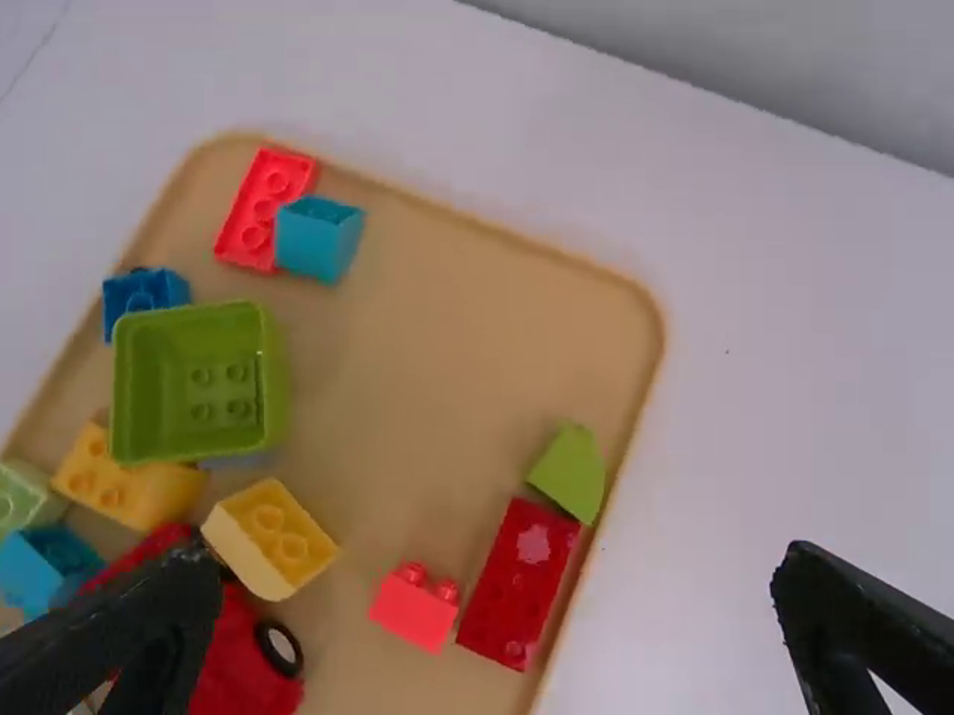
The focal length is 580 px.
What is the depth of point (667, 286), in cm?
29.9
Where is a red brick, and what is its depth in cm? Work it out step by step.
Location: (519, 586)
Edge pixels: (489, 657), (551, 508)
Span in the image = sqrt((551 - 489)^2 + (657 - 508)^2) = 161 px
True span ≈ 6.5 cm
Distance from the camera = focal length * true span / span in the image = 580 * 6.5 / 161 = 23.4 cm
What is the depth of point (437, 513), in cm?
26.9
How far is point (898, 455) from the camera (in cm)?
27.7
